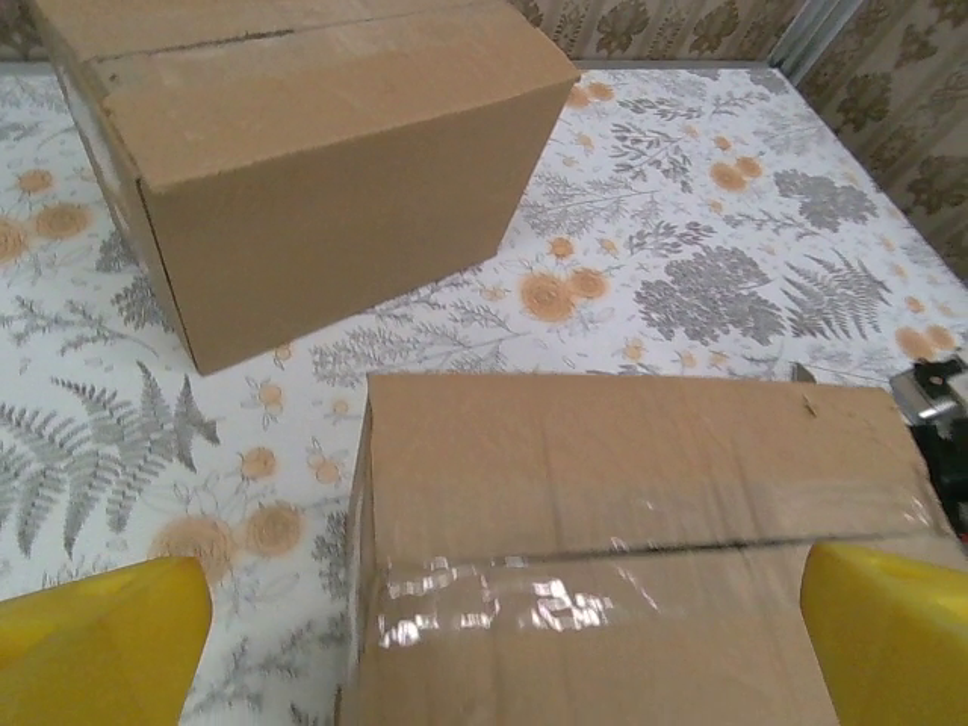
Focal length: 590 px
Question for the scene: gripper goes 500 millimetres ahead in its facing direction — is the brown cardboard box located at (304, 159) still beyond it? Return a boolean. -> false
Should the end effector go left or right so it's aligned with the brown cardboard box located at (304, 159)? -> left
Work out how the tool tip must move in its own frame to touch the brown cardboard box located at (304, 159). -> left: 82 millimetres, up: 41 millimetres, forward: 196 millimetres
